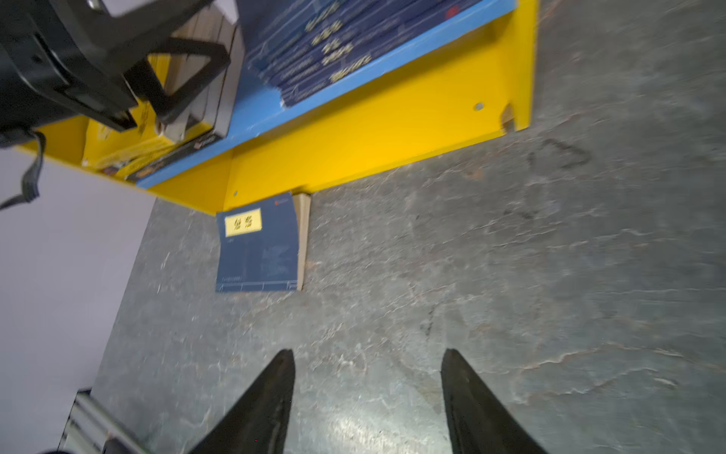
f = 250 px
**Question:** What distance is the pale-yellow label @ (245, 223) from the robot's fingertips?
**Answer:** around 0.38 metres

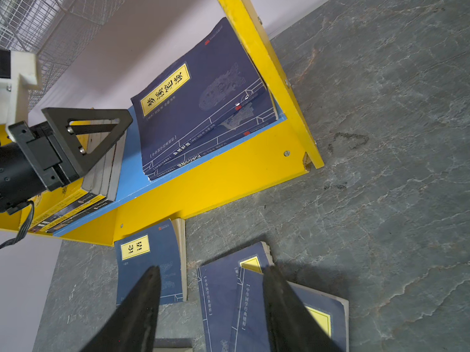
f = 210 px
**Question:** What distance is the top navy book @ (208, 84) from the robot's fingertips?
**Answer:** around 0.21 metres

